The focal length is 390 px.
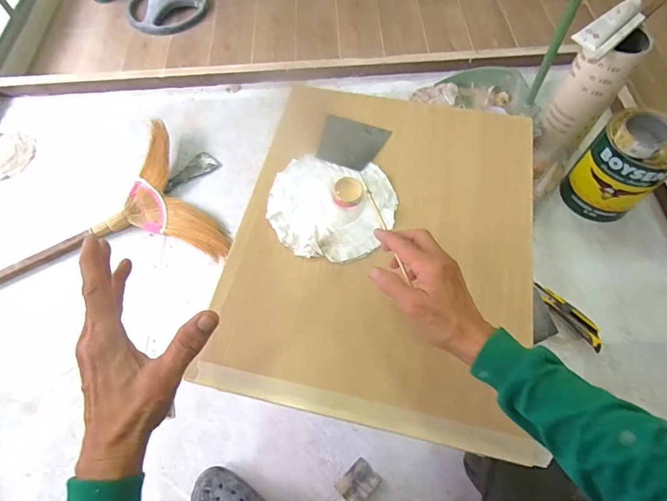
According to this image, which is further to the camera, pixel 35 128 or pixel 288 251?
pixel 35 128

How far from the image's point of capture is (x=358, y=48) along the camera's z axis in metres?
1.801

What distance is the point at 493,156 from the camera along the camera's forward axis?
0.590 metres

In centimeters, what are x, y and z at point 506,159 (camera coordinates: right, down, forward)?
(25.5, -13.4, 58.8)

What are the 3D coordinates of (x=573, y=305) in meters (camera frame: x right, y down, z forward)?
(0.530, 0.122, 0.879)

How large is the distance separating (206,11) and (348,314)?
82.05 inches

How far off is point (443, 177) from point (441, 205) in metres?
0.046

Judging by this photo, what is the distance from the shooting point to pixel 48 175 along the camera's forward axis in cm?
112.0

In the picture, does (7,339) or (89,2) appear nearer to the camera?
(7,339)

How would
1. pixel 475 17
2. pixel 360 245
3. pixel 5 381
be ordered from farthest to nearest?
pixel 475 17, pixel 5 381, pixel 360 245

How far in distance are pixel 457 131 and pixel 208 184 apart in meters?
0.682

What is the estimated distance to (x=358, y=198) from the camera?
21.69 inches

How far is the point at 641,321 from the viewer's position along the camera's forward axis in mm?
845

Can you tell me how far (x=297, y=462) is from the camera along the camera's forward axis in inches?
29.19

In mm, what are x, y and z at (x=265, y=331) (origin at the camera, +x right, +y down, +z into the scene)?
(-85, 101, 492)

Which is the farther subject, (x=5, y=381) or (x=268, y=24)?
(x=268, y=24)

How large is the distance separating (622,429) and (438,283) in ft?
0.573

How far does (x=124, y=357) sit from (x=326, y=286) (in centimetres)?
26.9

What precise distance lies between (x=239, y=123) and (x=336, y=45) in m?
0.912

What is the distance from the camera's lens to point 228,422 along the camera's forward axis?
781mm

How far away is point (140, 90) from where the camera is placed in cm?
121.3

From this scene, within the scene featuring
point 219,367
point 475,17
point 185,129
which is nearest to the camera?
point 219,367

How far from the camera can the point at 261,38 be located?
1.852 meters
